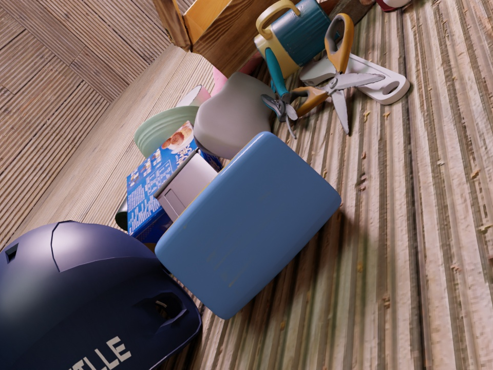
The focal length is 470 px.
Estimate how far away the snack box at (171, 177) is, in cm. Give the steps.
Edges: (197, 149), (127, 233)
Physical size across the line of sight ≈ 17.3 cm
Size in the image = √((197 − 127)² + (233 − 149)²) = 109 px
Depth = focal length × physical size / size in the image = 470 × 17.3 / 109 = 74.6 cm
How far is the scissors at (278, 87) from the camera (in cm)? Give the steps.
Edges: (266, 47), (295, 139)
Physical size across the line of sight ≈ 14.0 cm
Size in the image = √((295 − 266)² + (139 − 47)²) = 96 px
Depth = focal length × physical size / size in the image = 470 × 14.0 / 96 = 68.5 cm
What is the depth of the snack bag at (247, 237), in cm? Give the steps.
Edges: (306, 161), (187, 288)
Physical size across the line of sight ≈ 18.5 cm
Size in the image = √((306 − 187)² + (288 − 161)²) = 174 px
Depth = focal length × physical size / size in the image = 470 × 18.5 / 174 = 50.0 cm
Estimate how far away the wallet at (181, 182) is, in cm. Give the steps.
Edges: (207, 162), (163, 209)
Physical size across the line of sight ≈ 8.3 cm
Size in the image = √((207 − 163)² + (209 − 162)²) = 64 px
Depth = focal length × physical size / size in the image = 470 × 8.3 / 64 = 61.0 cm
